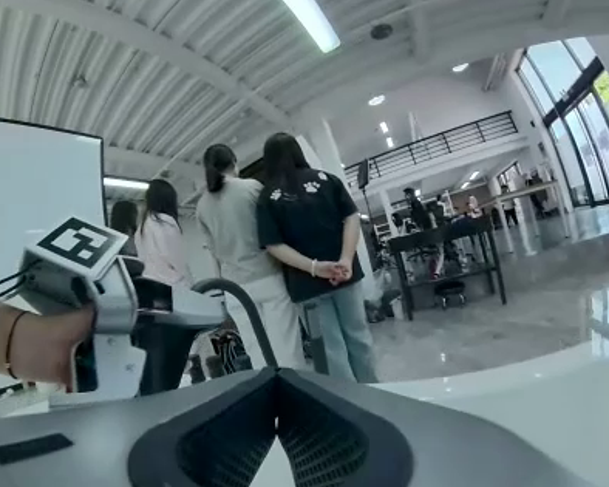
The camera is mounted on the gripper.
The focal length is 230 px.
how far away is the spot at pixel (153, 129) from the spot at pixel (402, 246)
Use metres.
3.10
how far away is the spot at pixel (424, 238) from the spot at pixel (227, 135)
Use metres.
2.81
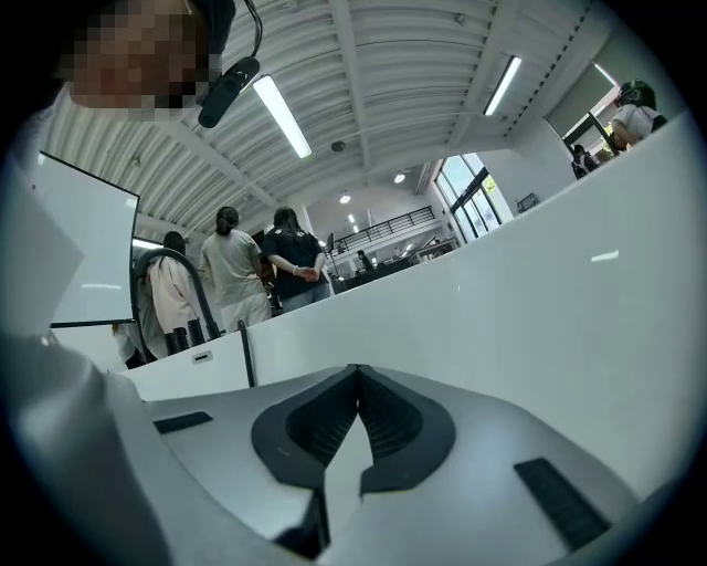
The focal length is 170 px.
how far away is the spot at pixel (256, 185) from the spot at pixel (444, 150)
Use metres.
3.54
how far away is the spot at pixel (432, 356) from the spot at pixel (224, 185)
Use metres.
3.22
